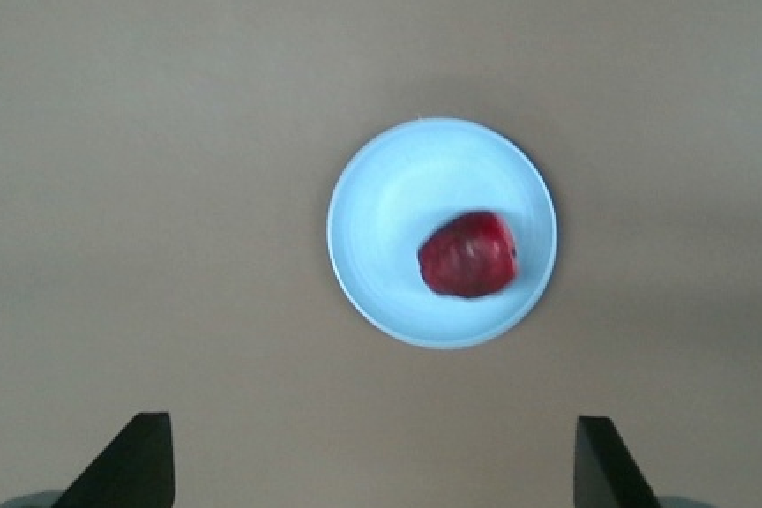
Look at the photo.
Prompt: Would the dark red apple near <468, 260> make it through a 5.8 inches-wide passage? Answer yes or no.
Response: Yes

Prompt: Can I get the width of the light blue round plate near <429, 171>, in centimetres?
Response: 19.8 centimetres

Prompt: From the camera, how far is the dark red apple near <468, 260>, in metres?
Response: 0.559 metres

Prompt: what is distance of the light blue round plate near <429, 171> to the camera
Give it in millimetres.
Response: 610 millimetres

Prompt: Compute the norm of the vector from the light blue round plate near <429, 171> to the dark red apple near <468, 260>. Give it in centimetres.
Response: 9.5 centimetres

